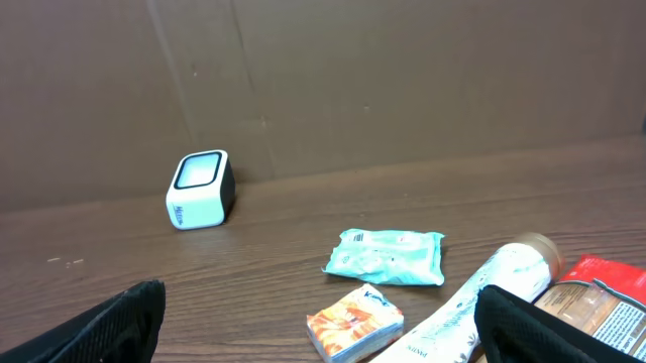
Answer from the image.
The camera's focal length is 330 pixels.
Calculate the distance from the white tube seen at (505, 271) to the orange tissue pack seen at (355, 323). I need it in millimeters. 133
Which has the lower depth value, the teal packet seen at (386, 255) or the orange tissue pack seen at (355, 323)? orange tissue pack
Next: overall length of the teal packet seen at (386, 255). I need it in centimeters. 12.0
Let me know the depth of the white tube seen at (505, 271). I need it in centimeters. 27.4
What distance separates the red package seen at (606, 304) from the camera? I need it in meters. 0.243
